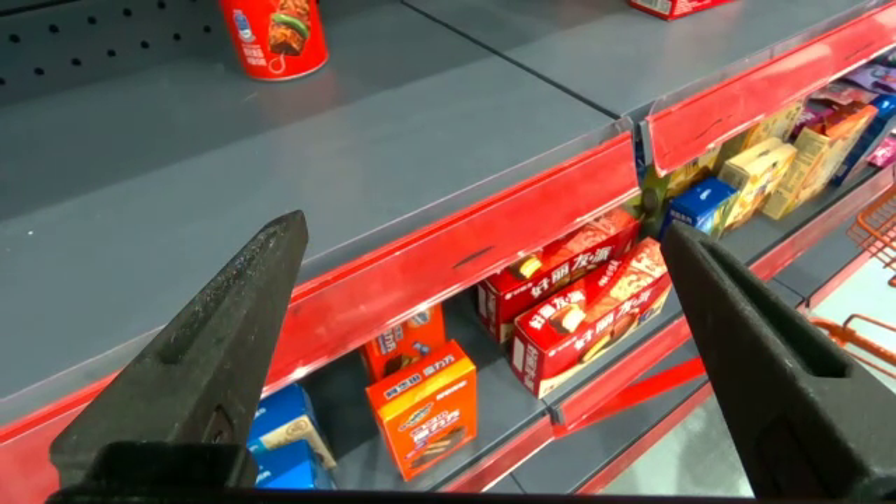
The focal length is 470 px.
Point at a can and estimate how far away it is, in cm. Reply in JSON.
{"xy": [275, 27], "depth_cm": 30.9}
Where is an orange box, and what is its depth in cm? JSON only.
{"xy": [424, 398], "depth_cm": 42.2}
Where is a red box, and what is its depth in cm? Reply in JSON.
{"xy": [592, 314], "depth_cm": 54.1}
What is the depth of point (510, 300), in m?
0.589
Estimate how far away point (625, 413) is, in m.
0.977
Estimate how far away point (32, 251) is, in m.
0.238
